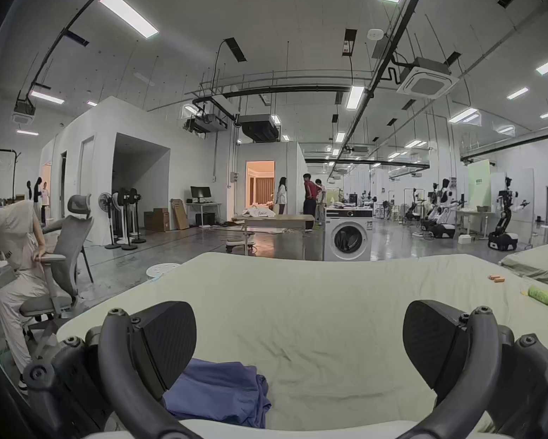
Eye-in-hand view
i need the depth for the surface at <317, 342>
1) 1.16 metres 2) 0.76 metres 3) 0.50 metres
3

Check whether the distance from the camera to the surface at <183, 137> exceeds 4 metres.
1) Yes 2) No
1

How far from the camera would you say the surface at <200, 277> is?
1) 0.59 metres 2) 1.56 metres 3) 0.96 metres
3

